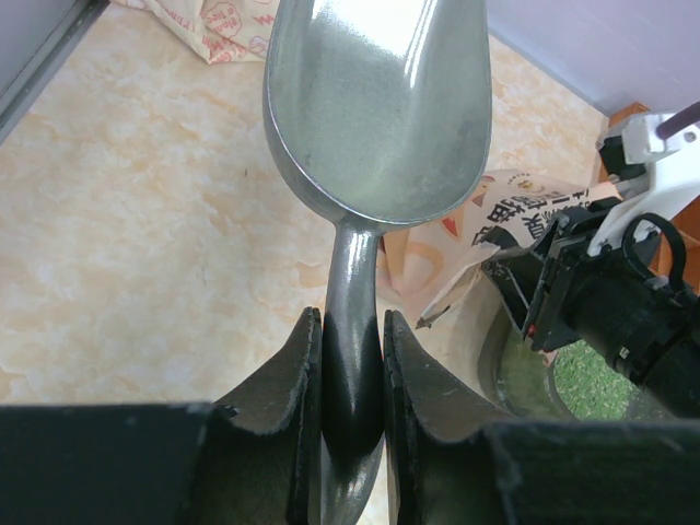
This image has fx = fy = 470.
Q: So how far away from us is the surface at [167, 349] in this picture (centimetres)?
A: approx. 46.4 cm
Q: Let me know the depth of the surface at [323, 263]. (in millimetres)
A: approx. 537 mm
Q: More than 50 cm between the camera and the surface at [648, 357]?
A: no
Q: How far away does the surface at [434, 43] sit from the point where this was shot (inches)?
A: approx. 6.9 in
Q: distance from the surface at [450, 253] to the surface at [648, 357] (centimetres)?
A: approx. 20.6 cm
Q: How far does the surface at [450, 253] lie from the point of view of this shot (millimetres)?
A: approx. 432 mm
